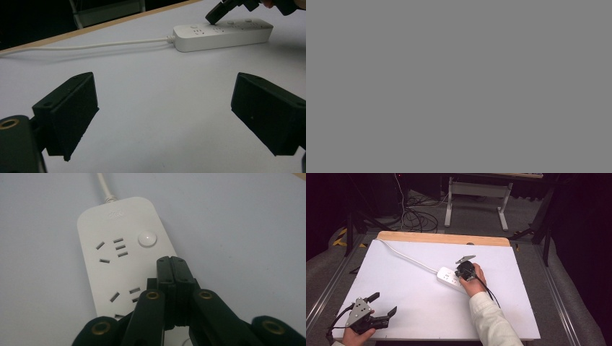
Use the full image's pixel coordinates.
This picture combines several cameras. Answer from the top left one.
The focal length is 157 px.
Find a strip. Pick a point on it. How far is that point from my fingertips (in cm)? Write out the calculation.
Where the fingertips would meet: at (167, 89), depth ≈ 11.2 cm
Strip: at (223, 34), depth ≈ 31.2 cm
Ahead = object depth - fingertip depth = 31.2 - 11.2 = 20.0 cm
Right of the fingertips ≈ 13.1 cm
Down from the fingertips ≈ -10.7 cm
Distance = sqrt(ahead^2 + right^2 + down^2) = sqrt(20.0^2 + 13.1^2 + (-10.7)^2) = 26.2 cm
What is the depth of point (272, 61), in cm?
28.4
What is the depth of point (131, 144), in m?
0.180
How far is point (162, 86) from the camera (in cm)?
25.2
